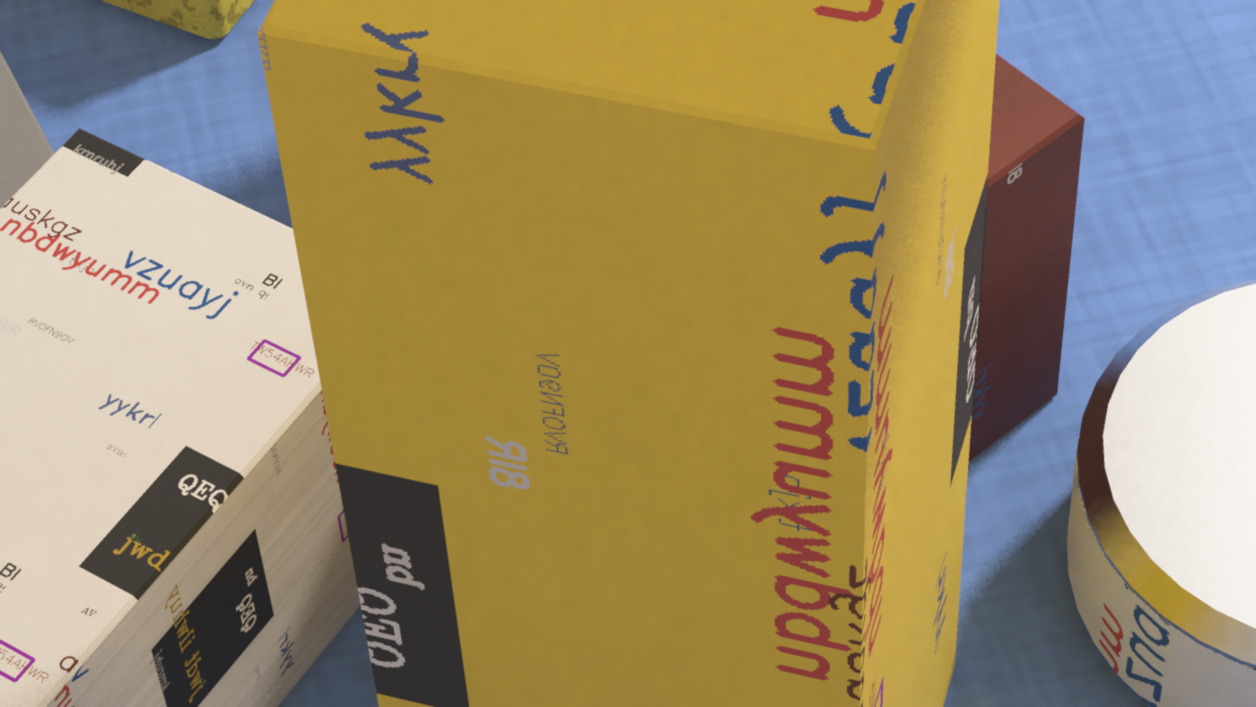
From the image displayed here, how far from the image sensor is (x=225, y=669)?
0.535m

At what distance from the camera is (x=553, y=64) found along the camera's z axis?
36.5 centimetres

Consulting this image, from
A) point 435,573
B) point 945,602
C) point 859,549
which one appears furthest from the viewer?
point 945,602

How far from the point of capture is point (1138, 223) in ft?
2.037

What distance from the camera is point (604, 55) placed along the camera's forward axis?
1.200 feet

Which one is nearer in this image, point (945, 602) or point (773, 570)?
point (773, 570)

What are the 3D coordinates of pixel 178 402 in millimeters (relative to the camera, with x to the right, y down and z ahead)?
(-72, 8, 523)

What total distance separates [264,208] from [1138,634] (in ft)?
0.643

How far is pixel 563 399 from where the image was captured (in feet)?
1.338

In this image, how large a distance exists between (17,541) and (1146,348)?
7.56 inches

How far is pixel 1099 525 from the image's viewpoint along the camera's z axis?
0.538 metres

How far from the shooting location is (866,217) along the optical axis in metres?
0.365

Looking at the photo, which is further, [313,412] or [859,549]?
[313,412]

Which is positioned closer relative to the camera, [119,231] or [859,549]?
[859,549]

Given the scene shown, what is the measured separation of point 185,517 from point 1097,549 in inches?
5.88

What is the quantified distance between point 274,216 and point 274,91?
0.833 ft

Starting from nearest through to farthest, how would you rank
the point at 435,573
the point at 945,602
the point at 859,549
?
the point at 859,549
the point at 435,573
the point at 945,602

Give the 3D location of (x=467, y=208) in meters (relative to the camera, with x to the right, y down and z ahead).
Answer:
(-0.019, -0.017, 0.384)

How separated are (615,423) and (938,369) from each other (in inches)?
2.47

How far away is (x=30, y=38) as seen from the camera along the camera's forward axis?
664mm

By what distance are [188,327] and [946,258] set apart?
0.150m

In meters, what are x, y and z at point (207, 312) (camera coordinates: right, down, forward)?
(-0.069, -0.007, 0.535)

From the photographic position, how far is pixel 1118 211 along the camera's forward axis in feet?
2.044
